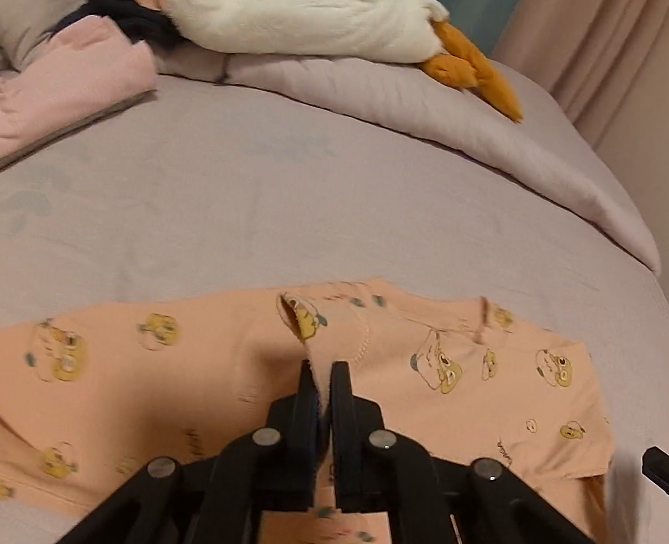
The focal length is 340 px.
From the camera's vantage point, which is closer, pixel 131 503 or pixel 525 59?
pixel 131 503

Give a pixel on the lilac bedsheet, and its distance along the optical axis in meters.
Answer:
[328,190], 0.339 meters

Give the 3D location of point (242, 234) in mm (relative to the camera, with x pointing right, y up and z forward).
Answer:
(-74, 31, 267)

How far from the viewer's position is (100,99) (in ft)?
0.94

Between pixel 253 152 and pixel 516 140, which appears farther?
pixel 516 140

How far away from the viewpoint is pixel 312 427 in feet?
0.26

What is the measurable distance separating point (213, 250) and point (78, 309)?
4.43 inches

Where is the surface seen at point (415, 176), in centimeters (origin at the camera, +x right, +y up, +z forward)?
(10.4, 12.4, 41.6)

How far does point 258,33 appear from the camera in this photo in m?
0.37

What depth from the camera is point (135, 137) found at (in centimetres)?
31.0

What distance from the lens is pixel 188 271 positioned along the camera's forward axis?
0.23 metres

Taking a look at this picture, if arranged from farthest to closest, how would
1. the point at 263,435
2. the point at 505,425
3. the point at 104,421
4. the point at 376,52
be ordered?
the point at 376,52 > the point at 505,425 > the point at 104,421 > the point at 263,435

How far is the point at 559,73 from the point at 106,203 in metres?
1.56

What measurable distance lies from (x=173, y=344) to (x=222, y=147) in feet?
0.77

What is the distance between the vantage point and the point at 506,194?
48.1 centimetres

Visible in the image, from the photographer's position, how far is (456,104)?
473 millimetres

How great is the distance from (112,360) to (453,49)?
783mm

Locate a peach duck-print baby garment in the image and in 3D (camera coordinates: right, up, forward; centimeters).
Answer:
[118, 367], at (-13.0, -5.6, 16.8)

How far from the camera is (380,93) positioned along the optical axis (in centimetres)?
45.3
